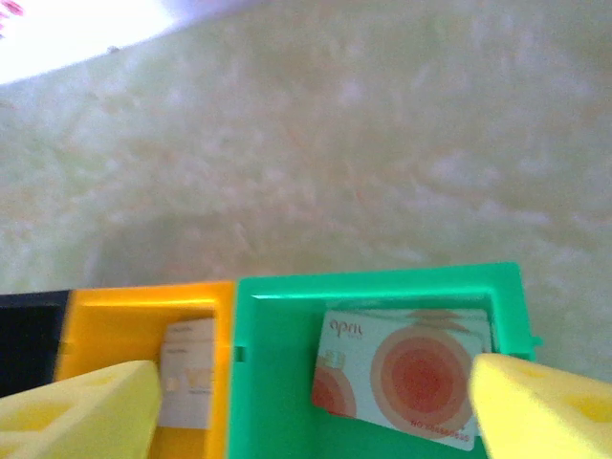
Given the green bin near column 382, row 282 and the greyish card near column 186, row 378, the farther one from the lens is the greyish card.
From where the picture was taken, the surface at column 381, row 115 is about 26 cm away.
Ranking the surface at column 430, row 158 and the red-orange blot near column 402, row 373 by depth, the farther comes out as the surface at column 430, row 158.
